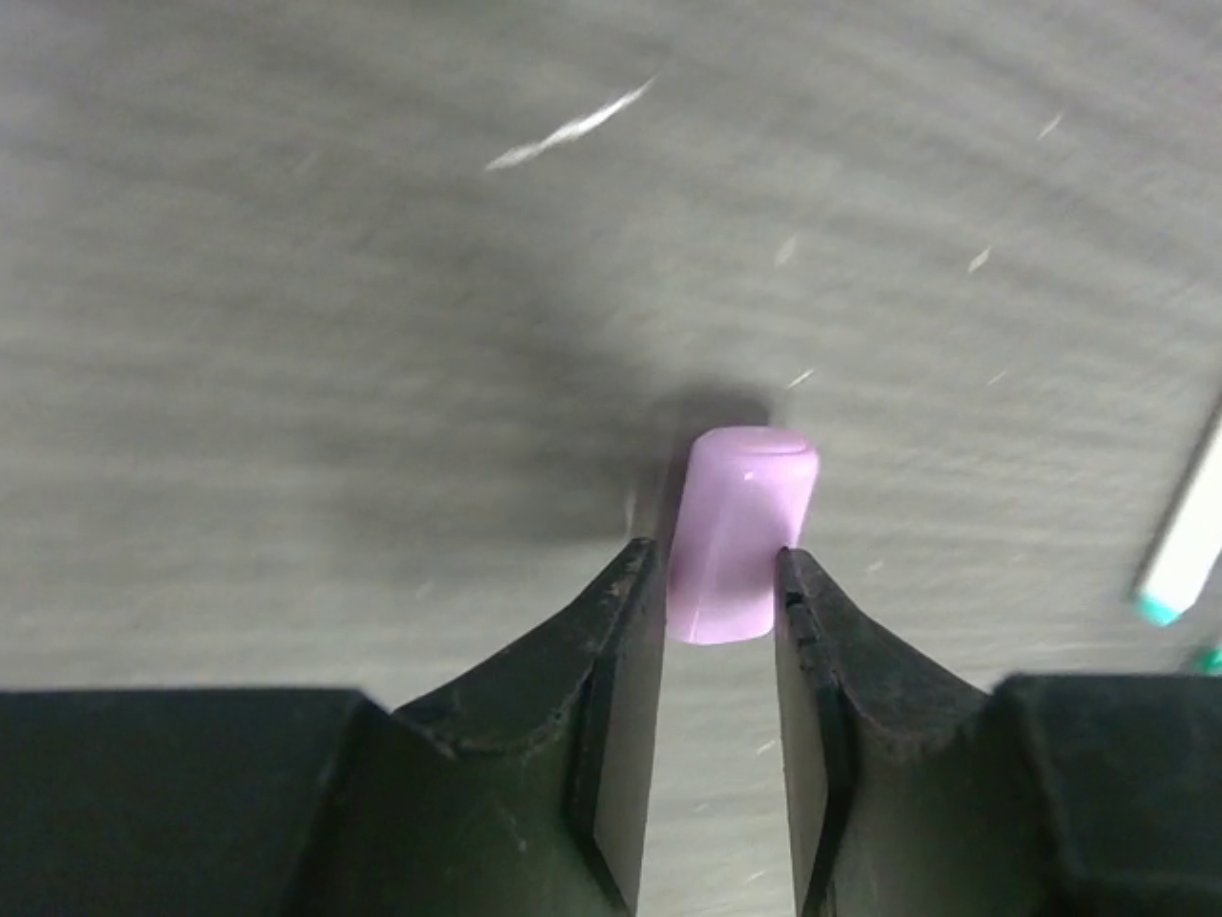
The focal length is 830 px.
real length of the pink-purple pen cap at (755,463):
4.0 cm
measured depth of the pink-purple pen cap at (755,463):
13.9 cm
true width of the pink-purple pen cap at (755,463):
2.0 cm
